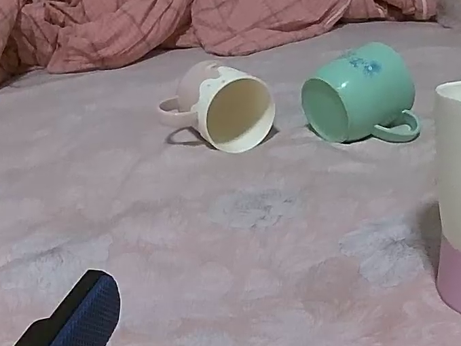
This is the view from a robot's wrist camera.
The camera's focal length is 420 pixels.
Question: Compared with the spot now at the image centre, does the teal mug slip out of the picture earlier or later when the camera turns left?
Answer: earlier

Question: Would the centre of the photo get closer to the teal mug if the teal mug were nudged slightly leftward?
Answer: yes

